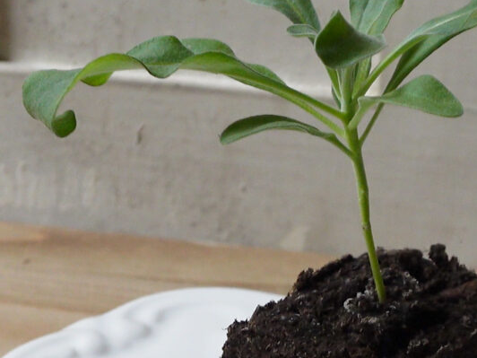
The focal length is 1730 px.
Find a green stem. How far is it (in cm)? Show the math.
Pixel: (364, 208)
Edges: (348, 126), (381, 303)
Apparent span = √((381 − 348)² + (303 − 126)²) = 180 px
Actual span ≈ 3.9 cm
Distance = focal length × actual span ÷ apparent span = 1730 × 3.9 ÷ 180 = 37.5 cm
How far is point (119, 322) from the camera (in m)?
0.475
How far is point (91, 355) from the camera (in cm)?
45.8
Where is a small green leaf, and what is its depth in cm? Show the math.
Pixel: (141, 58)
Edges: (23, 93), (274, 73)
Apparent span = √((274 − 23)² + (93 − 73)²) = 252 px
Actual span ≈ 5.1 cm
Distance = focal length × actual span ÷ apparent span = 1730 × 5.1 ÷ 252 = 35.0 cm
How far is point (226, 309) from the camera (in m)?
0.488
